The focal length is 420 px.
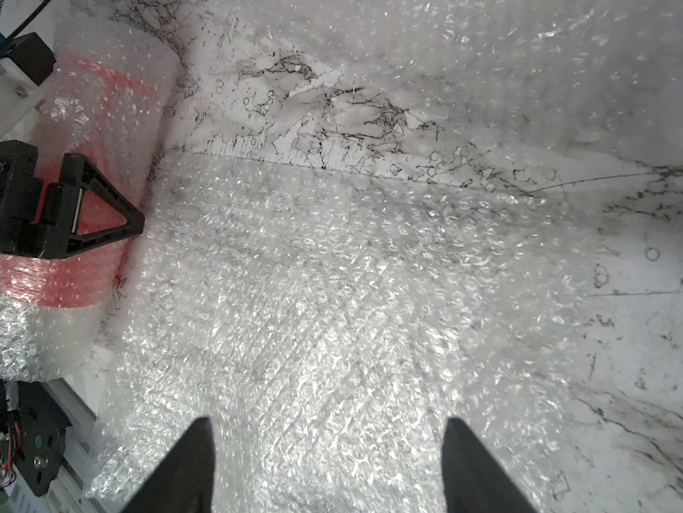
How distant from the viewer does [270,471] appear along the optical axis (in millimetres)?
290

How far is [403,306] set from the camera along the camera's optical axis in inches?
9.84

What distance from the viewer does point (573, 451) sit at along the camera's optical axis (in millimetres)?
212

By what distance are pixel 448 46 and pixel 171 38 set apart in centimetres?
24.9

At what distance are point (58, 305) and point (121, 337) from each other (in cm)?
6.6

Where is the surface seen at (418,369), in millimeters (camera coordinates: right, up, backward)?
(43, -58, -246)

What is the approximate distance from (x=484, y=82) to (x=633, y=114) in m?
0.072

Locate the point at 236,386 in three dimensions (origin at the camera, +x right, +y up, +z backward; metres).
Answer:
(-0.074, -0.084, -0.305)

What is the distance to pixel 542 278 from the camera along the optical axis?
0.711ft

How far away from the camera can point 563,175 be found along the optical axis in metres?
0.212

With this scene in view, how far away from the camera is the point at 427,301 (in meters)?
0.244

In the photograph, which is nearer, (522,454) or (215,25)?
(522,454)

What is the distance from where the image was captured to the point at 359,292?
26.3 centimetres

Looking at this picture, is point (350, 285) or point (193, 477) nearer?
point (193, 477)

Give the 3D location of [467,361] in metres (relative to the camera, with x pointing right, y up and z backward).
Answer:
(0.067, -0.051, -0.234)

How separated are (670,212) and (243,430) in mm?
274

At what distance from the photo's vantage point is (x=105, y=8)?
397 millimetres

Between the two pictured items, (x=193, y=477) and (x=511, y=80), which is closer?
(x=193, y=477)

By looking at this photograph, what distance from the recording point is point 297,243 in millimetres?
285

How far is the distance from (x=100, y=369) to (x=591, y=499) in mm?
366

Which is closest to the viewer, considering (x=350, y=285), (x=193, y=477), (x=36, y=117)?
(x=193, y=477)

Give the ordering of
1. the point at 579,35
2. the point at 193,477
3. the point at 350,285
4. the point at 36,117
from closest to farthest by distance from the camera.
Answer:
1. the point at 193,477
2. the point at 579,35
3. the point at 350,285
4. the point at 36,117

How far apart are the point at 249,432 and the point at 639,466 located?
220mm
